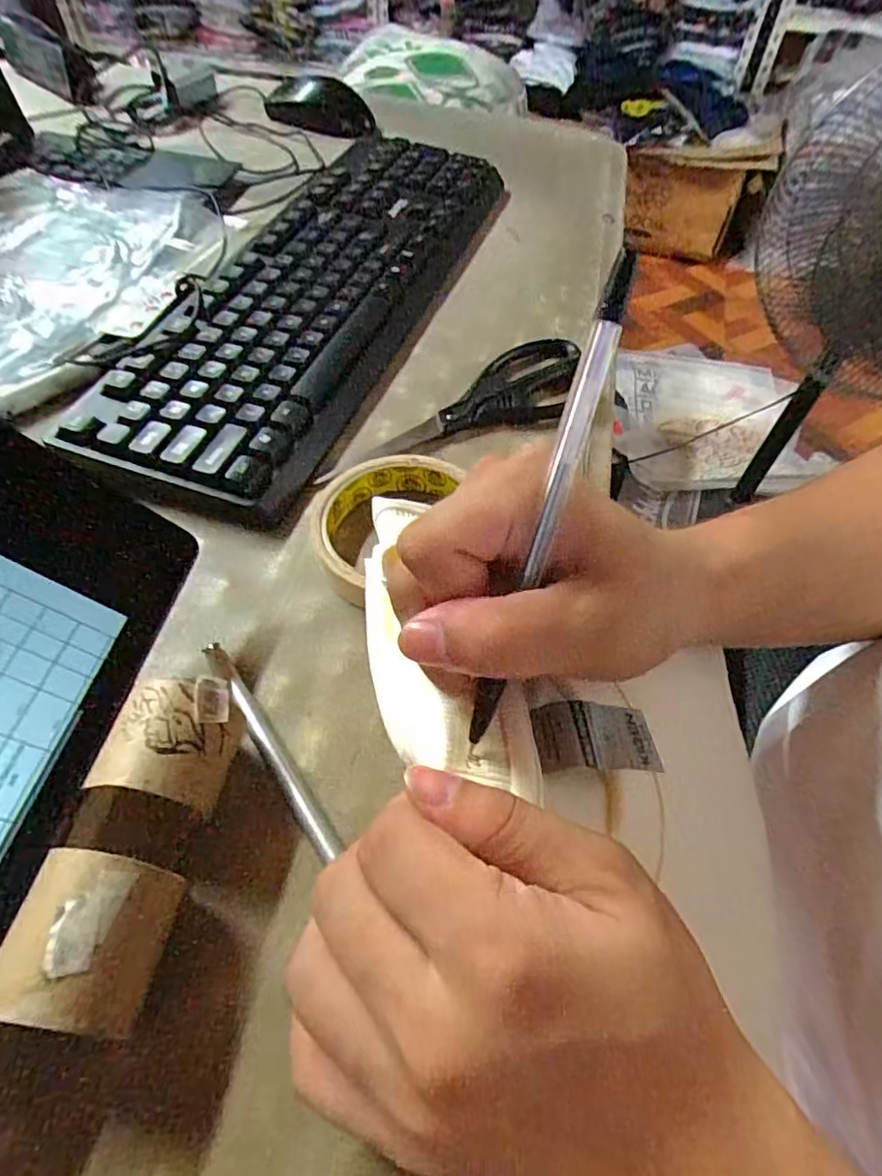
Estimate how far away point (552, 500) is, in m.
0.159
